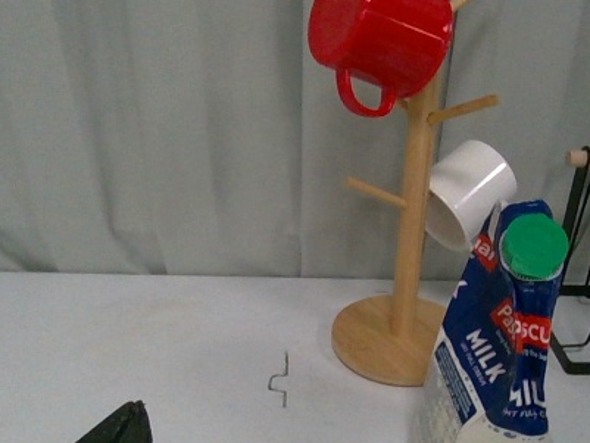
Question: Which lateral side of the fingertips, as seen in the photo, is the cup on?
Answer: Right

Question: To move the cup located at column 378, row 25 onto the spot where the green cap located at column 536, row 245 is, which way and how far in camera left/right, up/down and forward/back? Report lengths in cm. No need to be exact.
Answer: 7 cm right; 14 cm down; 8 cm back

